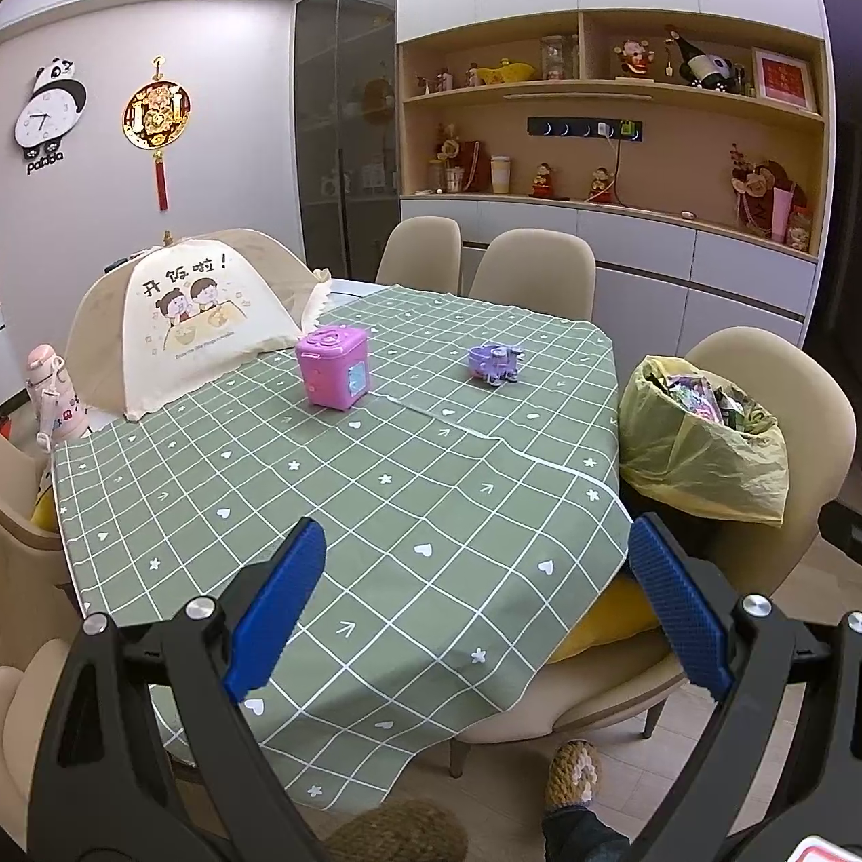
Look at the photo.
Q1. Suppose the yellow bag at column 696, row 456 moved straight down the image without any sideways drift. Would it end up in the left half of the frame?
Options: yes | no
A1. no

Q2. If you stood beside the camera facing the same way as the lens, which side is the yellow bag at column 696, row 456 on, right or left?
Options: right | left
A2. right

